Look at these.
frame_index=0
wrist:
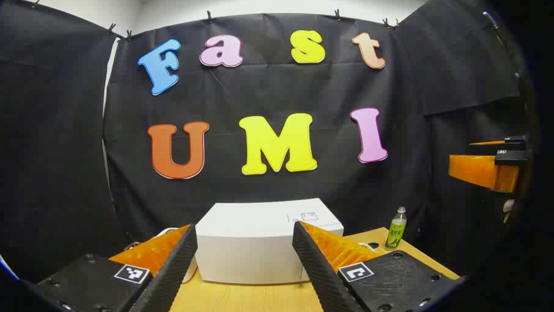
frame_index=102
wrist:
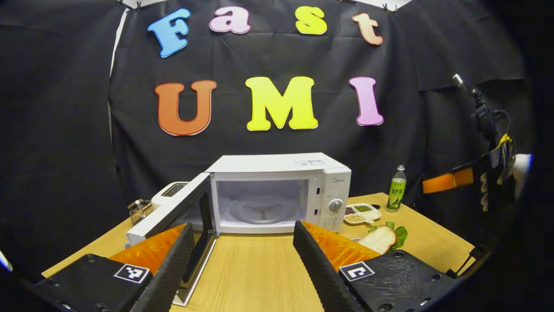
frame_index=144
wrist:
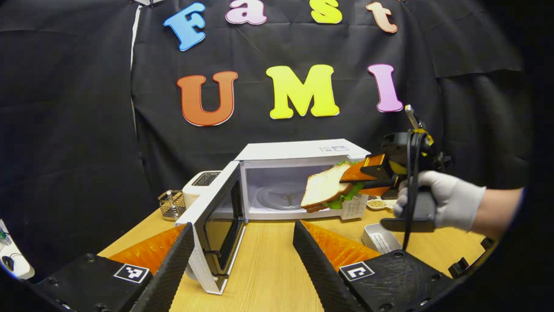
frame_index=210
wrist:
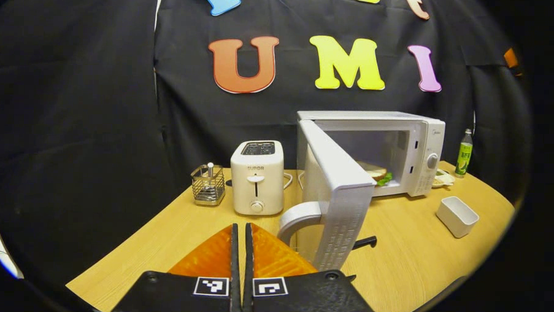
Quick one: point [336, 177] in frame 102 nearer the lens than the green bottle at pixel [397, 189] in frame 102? Yes.
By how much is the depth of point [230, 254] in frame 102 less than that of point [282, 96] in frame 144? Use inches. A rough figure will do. 17
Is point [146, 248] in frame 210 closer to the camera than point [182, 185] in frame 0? Yes.
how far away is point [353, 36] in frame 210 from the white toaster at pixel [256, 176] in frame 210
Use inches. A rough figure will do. 33
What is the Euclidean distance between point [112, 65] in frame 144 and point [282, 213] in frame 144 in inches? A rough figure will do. 41
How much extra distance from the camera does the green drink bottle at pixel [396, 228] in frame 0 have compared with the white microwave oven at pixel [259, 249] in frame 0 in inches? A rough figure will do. 5
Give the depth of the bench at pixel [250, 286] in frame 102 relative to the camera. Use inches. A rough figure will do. 13
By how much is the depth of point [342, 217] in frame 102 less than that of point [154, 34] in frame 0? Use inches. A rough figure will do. 8
